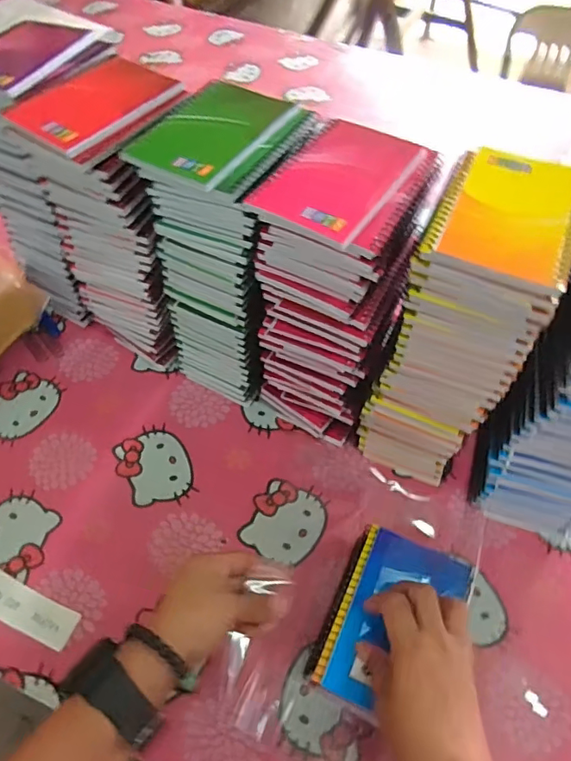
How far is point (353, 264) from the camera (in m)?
0.438
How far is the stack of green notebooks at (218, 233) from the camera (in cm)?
52.2
